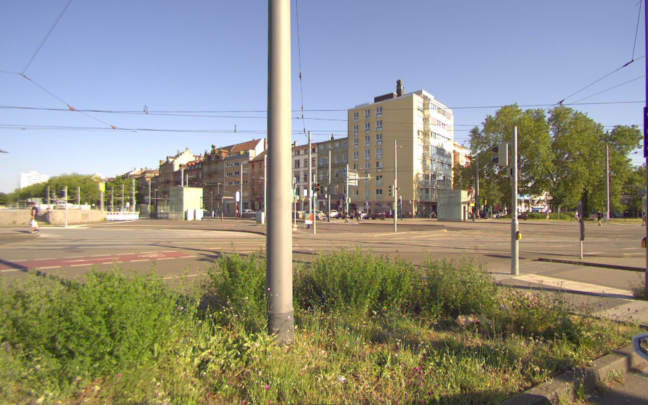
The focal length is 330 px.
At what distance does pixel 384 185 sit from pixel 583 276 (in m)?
60.1

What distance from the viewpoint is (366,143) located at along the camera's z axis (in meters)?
69.8

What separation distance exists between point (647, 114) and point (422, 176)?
62759mm

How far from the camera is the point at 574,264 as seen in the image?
359 inches

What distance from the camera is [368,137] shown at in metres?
69.3

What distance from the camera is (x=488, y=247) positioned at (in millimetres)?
12928

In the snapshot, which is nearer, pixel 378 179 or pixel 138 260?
pixel 138 260

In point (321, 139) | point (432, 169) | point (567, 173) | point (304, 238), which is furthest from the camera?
point (321, 139)

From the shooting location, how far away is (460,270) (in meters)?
8.53

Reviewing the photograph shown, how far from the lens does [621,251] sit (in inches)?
463

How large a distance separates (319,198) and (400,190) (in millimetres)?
21335

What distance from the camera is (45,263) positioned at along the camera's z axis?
893 cm

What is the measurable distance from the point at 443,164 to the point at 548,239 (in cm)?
5768

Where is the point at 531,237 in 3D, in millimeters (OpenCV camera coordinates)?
(10815, 1633, 17570)

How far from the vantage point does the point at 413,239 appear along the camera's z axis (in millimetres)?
15978

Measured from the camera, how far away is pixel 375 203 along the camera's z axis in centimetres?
6830

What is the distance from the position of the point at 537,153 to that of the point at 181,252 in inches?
2309

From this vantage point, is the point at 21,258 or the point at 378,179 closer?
the point at 21,258

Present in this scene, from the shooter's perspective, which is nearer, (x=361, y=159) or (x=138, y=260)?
(x=138, y=260)

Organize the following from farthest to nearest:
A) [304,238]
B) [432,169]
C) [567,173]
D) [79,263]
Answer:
[432,169], [567,173], [304,238], [79,263]

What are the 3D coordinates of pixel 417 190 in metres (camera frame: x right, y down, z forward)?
(18.04, -2.67, 65.40)

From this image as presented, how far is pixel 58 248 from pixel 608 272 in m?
16.9

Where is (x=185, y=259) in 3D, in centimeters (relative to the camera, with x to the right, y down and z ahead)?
(-410, 153, 967)
